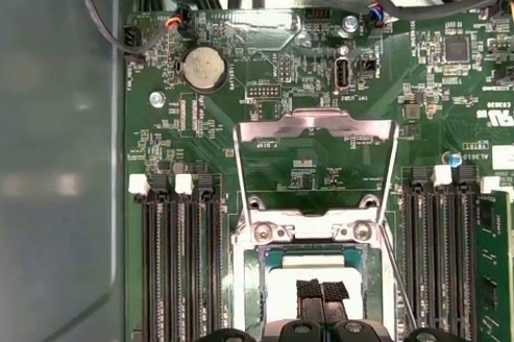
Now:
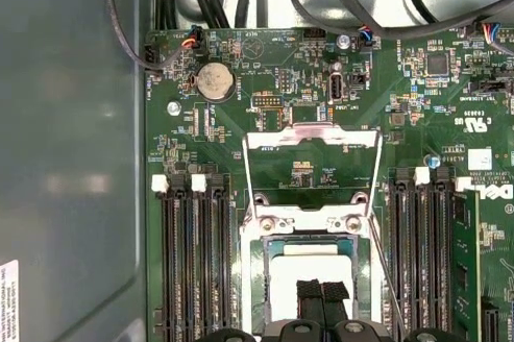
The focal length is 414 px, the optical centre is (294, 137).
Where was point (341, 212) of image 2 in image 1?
[348, 217]
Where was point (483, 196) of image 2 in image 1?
[511, 199]
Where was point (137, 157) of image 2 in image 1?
[114, 155]
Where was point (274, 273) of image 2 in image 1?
[271, 288]
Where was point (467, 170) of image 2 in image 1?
[492, 170]
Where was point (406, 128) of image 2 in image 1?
[421, 122]
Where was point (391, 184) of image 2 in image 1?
[406, 185]
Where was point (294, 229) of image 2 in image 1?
[294, 238]
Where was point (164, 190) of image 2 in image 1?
[144, 192]
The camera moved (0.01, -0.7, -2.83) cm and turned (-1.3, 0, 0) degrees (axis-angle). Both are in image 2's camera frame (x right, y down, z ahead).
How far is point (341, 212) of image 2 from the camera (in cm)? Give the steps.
Same point in image 1: (348, 217)
Lens distortion: small
Corrected for the turn = (348, 217) rotated by (1.3, 0, 0) degrees = (348, 207)
Disparity in x = 348 - 341 = 7 px, too small to triangulate
Depth ≈ 21.9 cm
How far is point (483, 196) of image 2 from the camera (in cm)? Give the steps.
Same point in image 1: (511, 199)
Lens distortion: small
Corrected for the turn = (511, 199) rotated by (1.3, 0, 0) degrees = (510, 189)
Disparity in x = 510 - 483 = 27 px
Pixels from centre = 510 - 294 = 216 px
Depth = (focal length * move right - pixels from centre * move ahead) / disparity = (414 * 0.01 - 216 * (-2.83)) / 27 = (4.14 - (-611.28)) / 27 = 615.42 / 27 = 22.8 cm
